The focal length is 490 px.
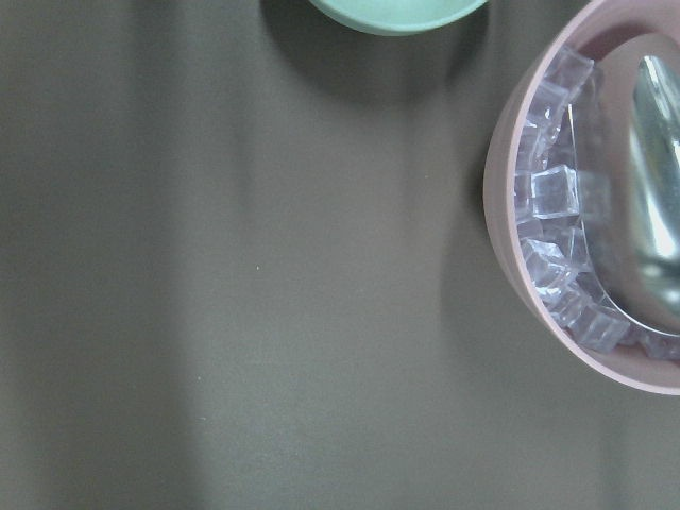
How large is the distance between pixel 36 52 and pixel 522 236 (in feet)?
0.907

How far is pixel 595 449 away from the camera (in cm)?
33.8

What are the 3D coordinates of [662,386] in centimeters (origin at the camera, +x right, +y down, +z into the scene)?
(15.6, 6.4, 23.7)

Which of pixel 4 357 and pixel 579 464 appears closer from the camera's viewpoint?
pixel 4 357

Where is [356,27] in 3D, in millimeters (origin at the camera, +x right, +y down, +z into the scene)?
(8, -115, 250)

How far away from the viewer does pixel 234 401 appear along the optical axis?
29.9 cm

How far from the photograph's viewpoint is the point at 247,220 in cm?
28.9

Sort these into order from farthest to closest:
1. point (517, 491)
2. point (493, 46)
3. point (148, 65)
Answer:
point (517, 491), point (493, 46), point (148, 65)

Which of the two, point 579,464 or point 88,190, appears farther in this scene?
point 579,464

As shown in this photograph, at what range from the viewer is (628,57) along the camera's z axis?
246 mm

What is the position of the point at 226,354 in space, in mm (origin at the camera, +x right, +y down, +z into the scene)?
(-69, 61, 295)

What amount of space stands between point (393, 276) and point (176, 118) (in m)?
0.157

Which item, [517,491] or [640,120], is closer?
[640,120]

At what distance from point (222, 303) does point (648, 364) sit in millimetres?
237

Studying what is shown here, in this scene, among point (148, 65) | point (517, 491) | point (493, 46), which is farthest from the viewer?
point (517, 491)

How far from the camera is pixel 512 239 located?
213 millimetres

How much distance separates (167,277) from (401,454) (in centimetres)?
18.4

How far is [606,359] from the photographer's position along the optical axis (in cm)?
24.9

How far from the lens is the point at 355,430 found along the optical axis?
1.023ft

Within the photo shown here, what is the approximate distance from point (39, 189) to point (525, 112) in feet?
0.832

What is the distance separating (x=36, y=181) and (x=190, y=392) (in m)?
0.148

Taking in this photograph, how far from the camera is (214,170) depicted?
28.3 cm

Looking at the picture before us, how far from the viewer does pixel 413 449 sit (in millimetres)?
319
